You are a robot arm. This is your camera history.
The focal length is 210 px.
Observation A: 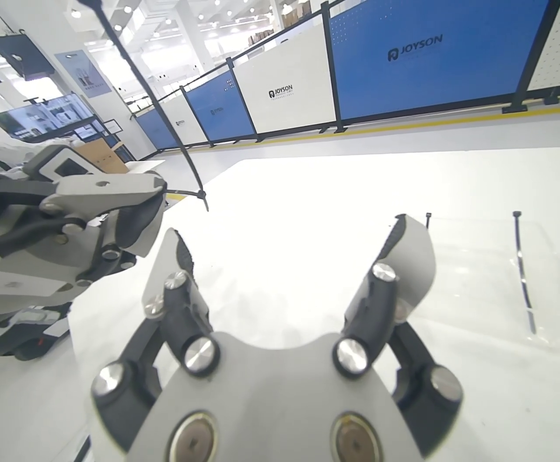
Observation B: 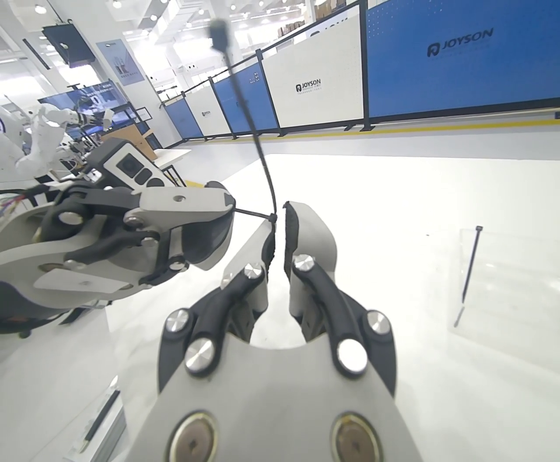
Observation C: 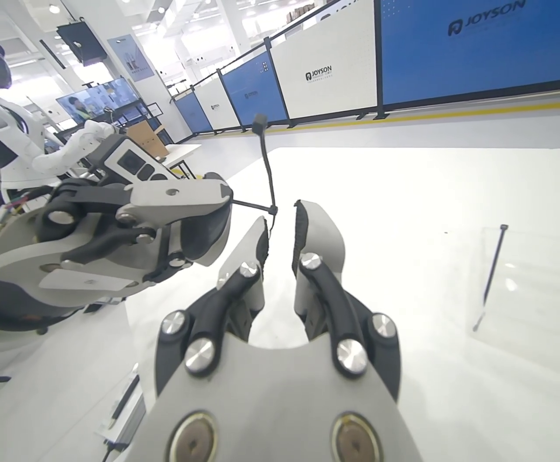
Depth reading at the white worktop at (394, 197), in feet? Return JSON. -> {"value_ft": 1}
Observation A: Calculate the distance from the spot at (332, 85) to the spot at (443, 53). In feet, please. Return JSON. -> {"value_ft": 3}
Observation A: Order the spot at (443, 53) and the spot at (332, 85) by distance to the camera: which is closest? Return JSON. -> {"value": "spot at (443, 53)"}
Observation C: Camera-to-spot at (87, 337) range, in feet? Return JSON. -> {"value_ft": 4}
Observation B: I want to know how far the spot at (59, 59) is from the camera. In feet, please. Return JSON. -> {"value_ft": 11}
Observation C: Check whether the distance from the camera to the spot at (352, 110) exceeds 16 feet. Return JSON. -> {"value": false}
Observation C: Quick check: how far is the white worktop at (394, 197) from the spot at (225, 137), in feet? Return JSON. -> {"value_ft": 14}
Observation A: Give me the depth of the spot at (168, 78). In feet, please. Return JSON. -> {"value_ft": 15}
